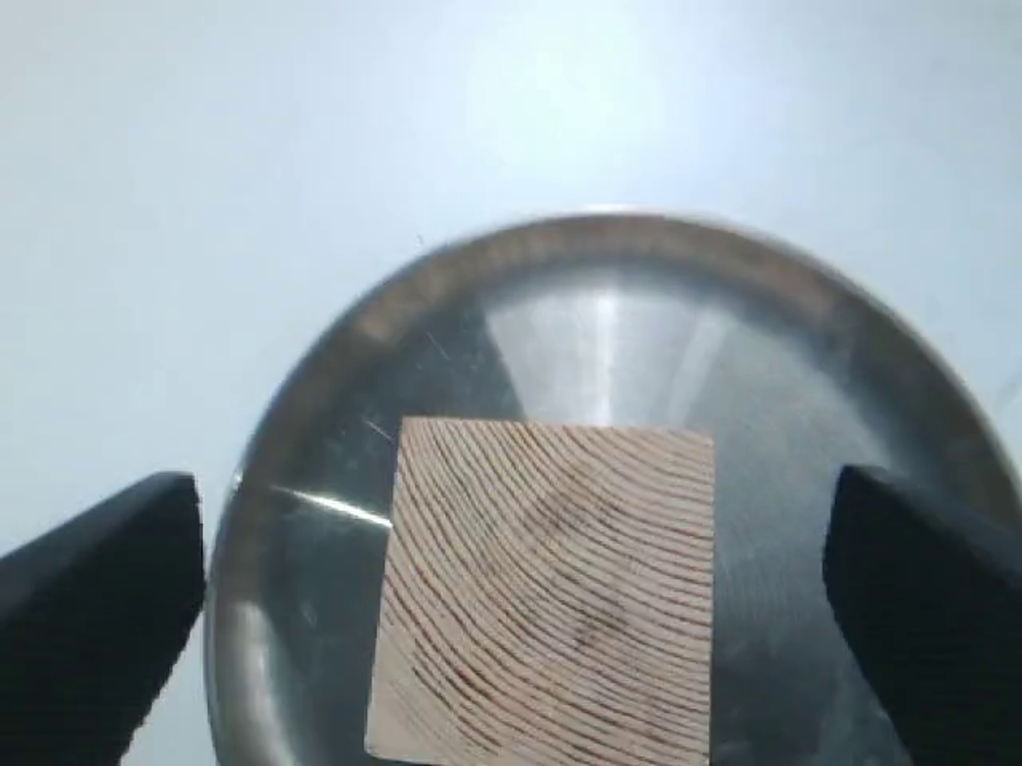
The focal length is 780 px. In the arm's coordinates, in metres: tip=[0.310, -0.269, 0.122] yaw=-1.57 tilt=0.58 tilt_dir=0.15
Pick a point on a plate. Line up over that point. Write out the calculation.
Plate: pixel (320, 415)
Going straight down, the gripper lands at: (557, 537)
Offset right in the picture ≈ -0.085 m
Offset up in the picture ≈ 0.043 m
Picture right, in the arm's axes = (cos(yaw), sin(yaw)) = (cos(-1.57), sin(-1.57)) = (0.001, -1.000)
Picture up, in the arm's axes = (-sin(yaw), cos(yaw)) = (1.000, 0.001)
Move = offset right × picture right + offset up × picture up = -0.085 × (0.001, -1.000) + 0.043 × (1.000, 0.001) = (0.043, 0.085) m
Target = tip + move = (0.310, -0.269) + (0.043, 0.085) = (0.353, -0.184) m
Distance to move = √(0.043² + 0.085²) = 0.095 m
Lined up already (within 0.02 m)? 0.095 ≥ 0.02, so no
